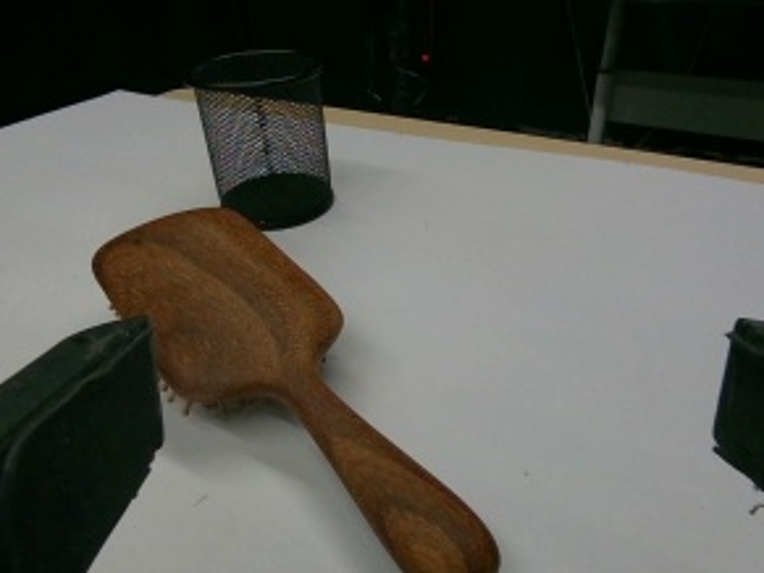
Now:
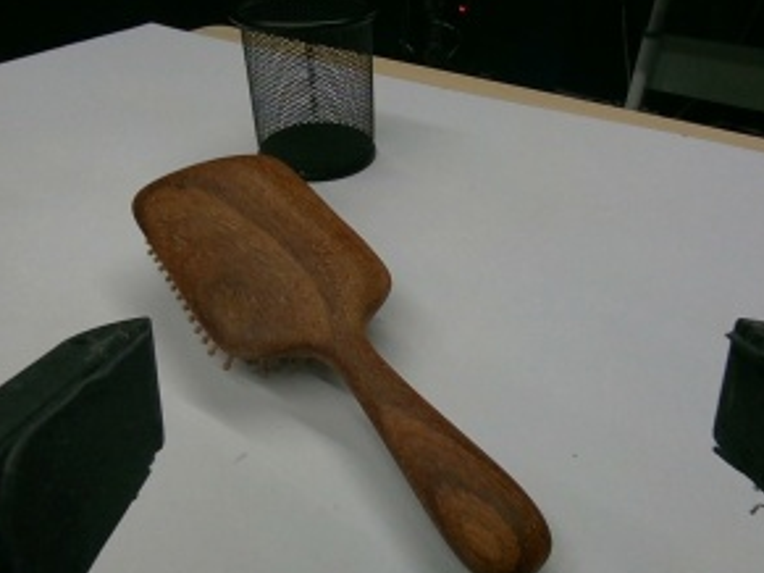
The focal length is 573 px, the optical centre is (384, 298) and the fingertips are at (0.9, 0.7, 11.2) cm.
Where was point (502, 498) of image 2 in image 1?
[448, 517]
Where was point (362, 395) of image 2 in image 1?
[314, 428]
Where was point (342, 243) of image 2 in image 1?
[294, 284]
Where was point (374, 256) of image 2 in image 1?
[324, 295]
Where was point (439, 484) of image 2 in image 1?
[387, 509]
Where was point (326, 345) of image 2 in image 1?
[278, 383]
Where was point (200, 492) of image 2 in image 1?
[162, 537]
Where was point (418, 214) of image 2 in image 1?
[375, 253]
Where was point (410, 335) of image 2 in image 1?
[366, 368]
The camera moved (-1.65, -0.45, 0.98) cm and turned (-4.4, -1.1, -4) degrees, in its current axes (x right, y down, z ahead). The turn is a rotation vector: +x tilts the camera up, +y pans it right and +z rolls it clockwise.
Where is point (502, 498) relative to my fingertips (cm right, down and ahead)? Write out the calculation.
In image 1: (448, 517)
Lens distortion: small
Corrected for the turn = (448, 517) rotated by (4.4, 1.1, 4) degrees = (444, 473)
Disparity in x = 444 - 502 = -58 px
Pixels from centre = 444 - 384 = 60 px
Depth = (focal length · move right - pixels from centre · move ahead) / disparity = (573 · (-1.65) - 60 · 0.98) / (-58) = (-945.45 - 58.8) / (-58) = -1004.25 / (-58) = 17.3 cm
Right of the camera = (x - centre x) · depth / focal length = (502 - 384) · 17.3 / 573 = 3.6 cm
Down from the camera = (y - centre y) · depth / focal length = (498 - 298) · 17.3 / 573 = 6.0 cm
Offset = (right, down, depth) - fingertips = (3.6, 6.0, 17.3) - (0.9, 0.7, 11.2) = (2.7, 5.3, 6.1) cm
Between the fingers? no
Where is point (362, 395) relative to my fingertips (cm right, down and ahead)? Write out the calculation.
In image 1: (314, 428)
Lens distortion: small
Corrected for the turn = (314, 428) rotated by (4.4, 1.1, 4) degrees = (319, 378)
Disparity in x = 319 - 362 = -43 px
Pixels from centre = 319 - 384 = -65 px
Depth = (focal length · move right - pixels from centre · move ahead) / disparity = (573 · (-1.65) - (-65) · 0.98) / (-43) = (-945.45 - (-63.7)) / (-43) = -881.75 / (-43) = 20.5 cm
Right of the camera = (x - centre x) · depth / focal length = (362 - 384) · 20.5 / 573 = -0.8 cm
Down from the camera = (y - centre y) · depth / focal length = (395 - 298) · 20.5 / 573 = 3.5 cm
Offset = (right, down, depth) - fingertips = (-0.8, 3.5, 20.5) - (0.9, 0.7, 11.2) = (-1.7, 2.8, 9.3) cm
Between the fingers? no
